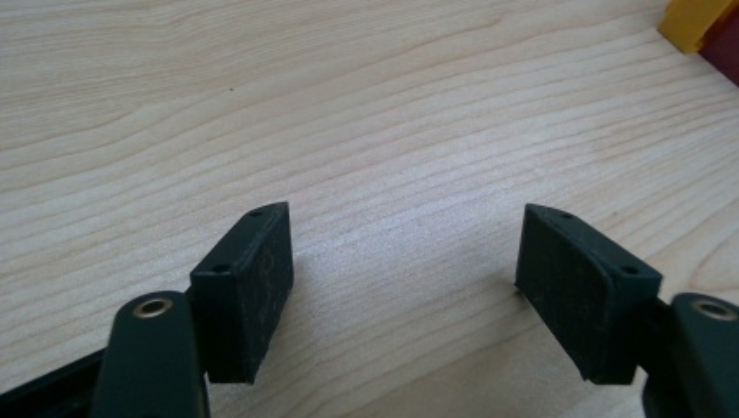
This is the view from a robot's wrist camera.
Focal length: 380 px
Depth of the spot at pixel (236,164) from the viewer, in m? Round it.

0.13 metres, roughly.

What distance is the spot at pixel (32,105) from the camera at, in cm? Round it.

Depth: 14 centimetres.

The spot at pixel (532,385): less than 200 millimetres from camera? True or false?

True

